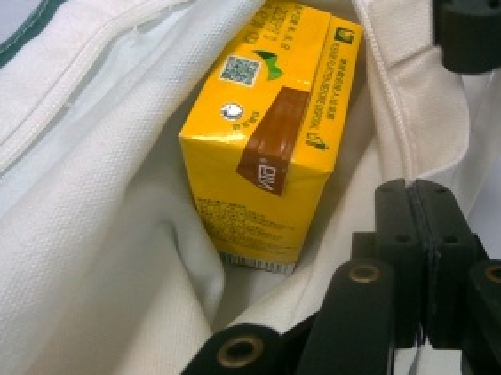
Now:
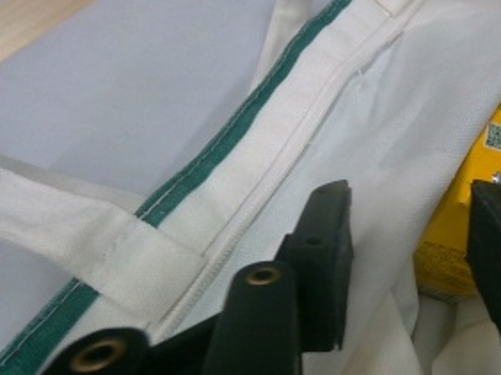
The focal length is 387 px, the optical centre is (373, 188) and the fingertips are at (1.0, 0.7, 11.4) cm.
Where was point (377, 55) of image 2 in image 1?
[167, 14]
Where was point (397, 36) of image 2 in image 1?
out of view
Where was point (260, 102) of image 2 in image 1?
[2, 61]
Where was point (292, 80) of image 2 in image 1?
[45, 37]
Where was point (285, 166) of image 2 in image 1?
[31, 130]
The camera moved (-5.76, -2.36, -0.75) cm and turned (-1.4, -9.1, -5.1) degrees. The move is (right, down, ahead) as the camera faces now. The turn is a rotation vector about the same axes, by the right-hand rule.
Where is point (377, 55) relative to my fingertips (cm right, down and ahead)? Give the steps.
Same point in image 1: (167, 14)
Lens distortion: small
Without the rotation = (167, 14) rotated by (1.4, 9.1, 5.1) degrees = (254, 0)
Shift in x = 254 - 377 = -123 px
Pixels from centre = 254 - 373 = -119 px
Depth = (focal length * move right - pixels from centre * move ahead) / shift = (387 * (-5.76) - (-119) * (-0.75)) / (-123) = (-2229.12 - 89.25) / (-123) = -2318.37 / (-123) = 18.8 cm
Right of the camera = (x - centre x) * depth / focal length = (377 - 373) * 18.8 / 387 = 0.2 cm
Down from the camera = (y - centre y) * depth / focal length = (55 - 188) * 18.8 / 387 = -6.5 cm
From the fingertips = (right, down, depth) - fingertips = (0.2, -6.5, 18.8) - (1.0, 0.7, 11.4) = (-0.8, -7.2, 7.4) cm
Is that point where the fingertips would close? no
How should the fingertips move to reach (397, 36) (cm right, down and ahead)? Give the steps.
Same point in image 1: out of view, so can't triangulate
Depth by eye: about 19.2 cm
Right of the camera = (x - centre x) * depth / focal length = (397 - 373) * 19.2 / 387 = 1.2 cm
Down from the camera = (y - centre y) * depth / focal length = (36 - 188) * 19.2 / 387 = -7.5 cm
From the fingertips = (right, down, depth) - fingertips = (1.2, -7.5, 19.2) - (1.0, 0.7, 11.4) = (0.2, -8.2, 7.8) cm
Is that point where the fingertips would close? no
